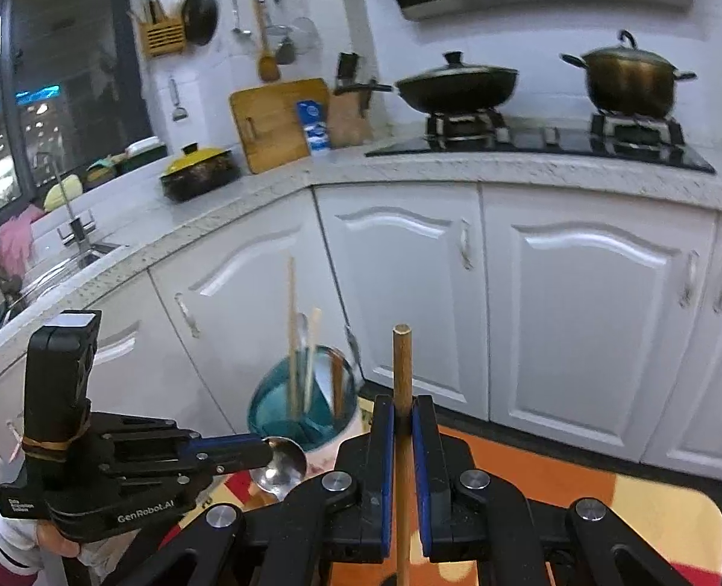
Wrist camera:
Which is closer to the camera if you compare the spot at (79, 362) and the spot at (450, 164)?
the spot at (79, 362)
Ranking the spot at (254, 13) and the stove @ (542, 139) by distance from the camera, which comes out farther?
the spot at (254, 13)
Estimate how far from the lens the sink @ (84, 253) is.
83.2 cm
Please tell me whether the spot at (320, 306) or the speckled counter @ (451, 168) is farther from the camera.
the spot at (320, 306)
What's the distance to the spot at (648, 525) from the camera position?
23.2 cm
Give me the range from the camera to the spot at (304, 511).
6.9 cm
